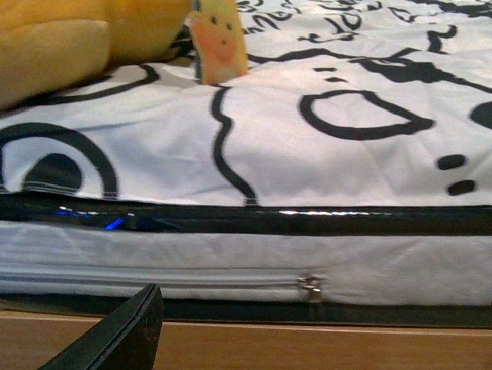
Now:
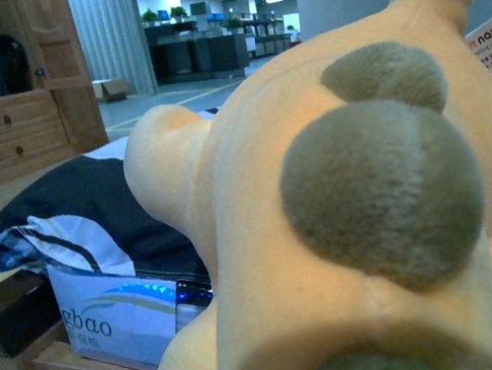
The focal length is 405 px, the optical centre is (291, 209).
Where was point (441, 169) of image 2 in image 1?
moved
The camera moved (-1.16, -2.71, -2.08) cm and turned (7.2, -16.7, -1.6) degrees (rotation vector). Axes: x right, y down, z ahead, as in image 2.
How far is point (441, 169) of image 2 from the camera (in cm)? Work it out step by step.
Same point in image 1: it moved, so can't triangulate
Depth by eye ≈ 7.3 cm
